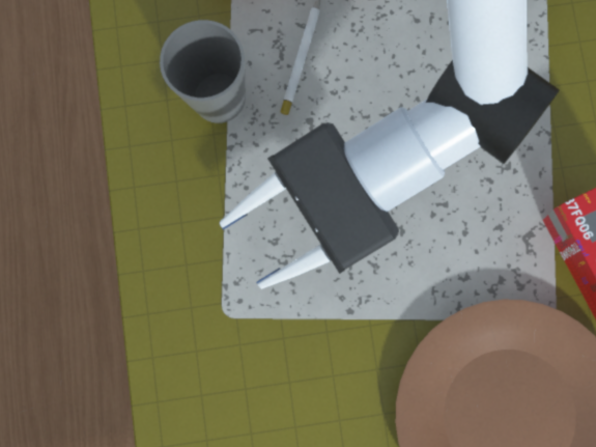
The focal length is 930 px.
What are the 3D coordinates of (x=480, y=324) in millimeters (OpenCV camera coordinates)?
(184, 102, 935)

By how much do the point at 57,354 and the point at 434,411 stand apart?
1.063m

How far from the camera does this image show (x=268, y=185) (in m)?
0.863

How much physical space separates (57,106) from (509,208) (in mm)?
1185

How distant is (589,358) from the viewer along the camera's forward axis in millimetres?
922

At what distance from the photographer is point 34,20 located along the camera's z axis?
1.933 m

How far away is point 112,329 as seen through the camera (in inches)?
71.30

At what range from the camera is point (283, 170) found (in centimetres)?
85.3

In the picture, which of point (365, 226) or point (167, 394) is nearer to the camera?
point (365, 226)

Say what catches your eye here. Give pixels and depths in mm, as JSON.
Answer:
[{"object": "pen", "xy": [301, 57], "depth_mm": 1000}, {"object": "cup", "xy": [205, 68], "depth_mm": 991}, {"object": "plate", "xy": [512, 402], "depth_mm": 930}]

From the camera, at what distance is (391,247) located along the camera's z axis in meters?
0.968

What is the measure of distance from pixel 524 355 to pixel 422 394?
0.371ft

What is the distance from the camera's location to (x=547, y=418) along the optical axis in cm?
92.5

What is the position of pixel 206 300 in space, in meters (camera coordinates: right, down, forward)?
(-0.094, 0.079, 0.971)

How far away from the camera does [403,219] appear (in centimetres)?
97.2

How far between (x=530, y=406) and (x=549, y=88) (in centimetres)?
32.7
